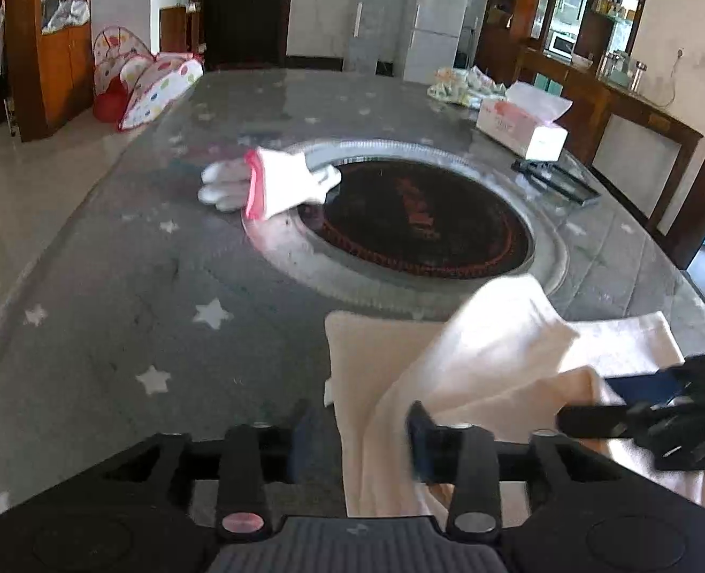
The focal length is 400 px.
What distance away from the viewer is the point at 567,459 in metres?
0.077

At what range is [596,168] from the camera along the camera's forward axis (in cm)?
222.6

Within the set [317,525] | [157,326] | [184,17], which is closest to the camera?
[317,525]

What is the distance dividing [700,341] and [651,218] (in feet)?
6.631

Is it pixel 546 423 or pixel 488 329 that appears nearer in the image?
pixel 546 423

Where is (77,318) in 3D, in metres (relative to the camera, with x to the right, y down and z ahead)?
(-0.188, 0.018, 0.223)

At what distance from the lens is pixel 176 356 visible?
0.213 m

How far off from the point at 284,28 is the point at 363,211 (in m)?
4.113

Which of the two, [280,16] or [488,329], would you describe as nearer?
[488,329]

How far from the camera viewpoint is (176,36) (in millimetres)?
2846

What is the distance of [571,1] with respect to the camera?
8.850 ft

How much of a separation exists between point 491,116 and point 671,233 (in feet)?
6.114

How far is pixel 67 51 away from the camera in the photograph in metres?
2.104

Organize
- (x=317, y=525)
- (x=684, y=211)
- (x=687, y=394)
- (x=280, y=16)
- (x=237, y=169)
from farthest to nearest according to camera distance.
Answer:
(x=280, y=16), (x=684, y=211), (x=237, y=169), (x=687, y=394), (x=317, y=525)

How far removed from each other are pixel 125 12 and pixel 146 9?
186 mm

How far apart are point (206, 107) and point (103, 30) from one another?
3.223m

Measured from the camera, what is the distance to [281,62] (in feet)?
12.049

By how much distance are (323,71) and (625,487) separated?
35.51 inches

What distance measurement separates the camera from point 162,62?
228.9cm

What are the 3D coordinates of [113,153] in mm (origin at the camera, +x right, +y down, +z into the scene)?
(-1428, -821, 1982)

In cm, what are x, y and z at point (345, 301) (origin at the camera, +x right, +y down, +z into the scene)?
(-0.4, 1.0, 26.3)

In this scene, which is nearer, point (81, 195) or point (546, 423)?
point (546, 423)

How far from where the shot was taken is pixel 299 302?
0.258 m
